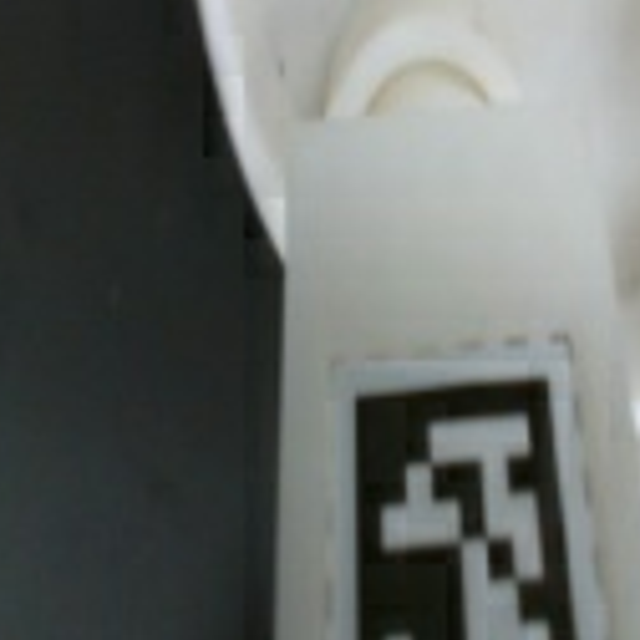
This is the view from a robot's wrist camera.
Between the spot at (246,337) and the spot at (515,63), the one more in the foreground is the spot at (515,63).
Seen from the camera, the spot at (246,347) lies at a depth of 15.4 cm.
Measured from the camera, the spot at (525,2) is 13.2 cm away.
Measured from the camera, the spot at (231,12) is 13.2 cm away.
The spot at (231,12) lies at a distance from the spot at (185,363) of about 4.2 cm.
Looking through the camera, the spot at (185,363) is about 15.6 cm away.
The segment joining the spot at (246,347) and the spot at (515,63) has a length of 5.8 cm.
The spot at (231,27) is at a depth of 13.2 cm.
